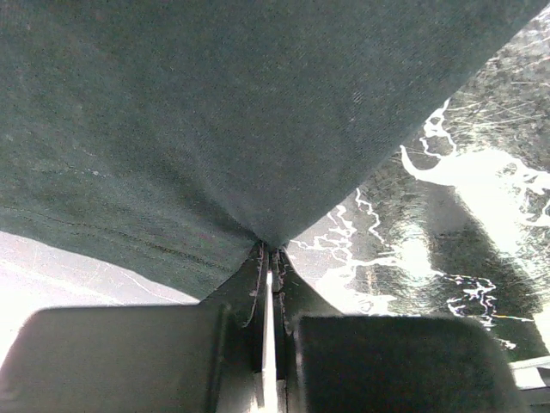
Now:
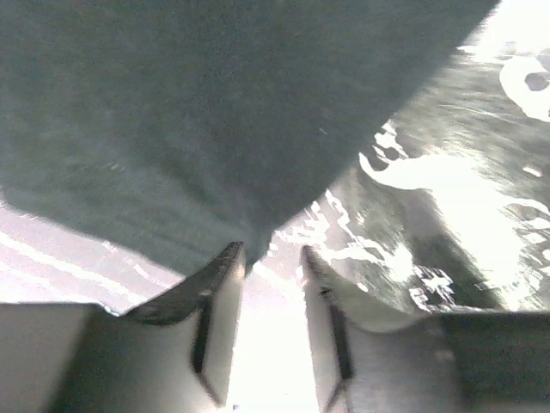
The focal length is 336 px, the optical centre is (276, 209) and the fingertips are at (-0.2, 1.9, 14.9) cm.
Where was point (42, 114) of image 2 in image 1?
[0, 110]
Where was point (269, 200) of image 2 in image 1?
[284, 205]
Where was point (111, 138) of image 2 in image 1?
[87, 138]
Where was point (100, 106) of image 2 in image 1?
[68, 98]
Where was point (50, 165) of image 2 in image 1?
[19, 172]
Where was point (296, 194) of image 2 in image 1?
[318, 197]
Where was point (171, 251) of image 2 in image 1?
[171, 265]
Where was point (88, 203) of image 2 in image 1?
[70, 214]
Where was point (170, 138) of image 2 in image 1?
[159, 136]
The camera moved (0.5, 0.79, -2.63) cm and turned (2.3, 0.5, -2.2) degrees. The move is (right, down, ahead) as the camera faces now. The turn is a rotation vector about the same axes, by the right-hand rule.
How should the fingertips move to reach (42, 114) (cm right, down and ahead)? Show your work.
In image 1: (0, 110)
Lens distortion: small
With the camera's turn undone = (0, 110) rotated by (-2.3, -0.5, 2.2) degrees = (2, 113)
Disparity in x = 2 - 42 = -40 px
Pixels from centre = 2 - 276 = -274 px
Depth = (focal length * move right - pixels from centre * move ahead) / disparity = (336 * 0.5 - (-274) * (-2.63)) / (-40) = (168 - 720.62) / (-40) = -552.62 / (-40) = 13.8 cm
Right of the camera = (x - centre x) * depth / focal length = (42 - 276) * 13.8 / 336 = -9.6 cm
Down from the camera = (y - centre y) * depth / focal length = (114 - 209) * 13.8 / 336 = -3.9 cm
From the fingertips = (right, down, depth) - fingertips = (-9.6, -3.9, 13.8) - (-0.2, 1.9, 14.9) = (-9.4, -5.8, -1.1) cm
Would the fingertips close on that exact spot? no
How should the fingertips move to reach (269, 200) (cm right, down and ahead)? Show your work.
In image 1: (284, 205)
Lens distortion: small
With the camera's turn undone = (284, 205) rotated by (-2.3, -0.5, 2.2) degrees = (281, 219)
Disparity in y = 219 - 200 = 19 px
Pixels from centre = 219 - 209 = 10 px
Depth = (focal length * move down - pixels from centre * move ahead) / disparity = (336 * 0.79 - 10 * (-2.63)) / 19 = (265.44 - (-26.3)) / 19 = 291.74 / 19 = 15.4 cm
Right of the camera = (x - centre x) * depth / focal length = (269 - 276) * 15.4 / 336 = -0.3 cm
Down from the camera = (y - centre y) * depth / focal length = (200 - 209) * 15.4 / 336 = -0.4 cm
From the fingertips = (right, down, depth) - fingertips = (-0.3, -0.4, 15.4) - (-0.2, 1.9, 14.9) = (-0.1, -2.3, 0.5) cm
Would the fingertips close on that exact spot? no
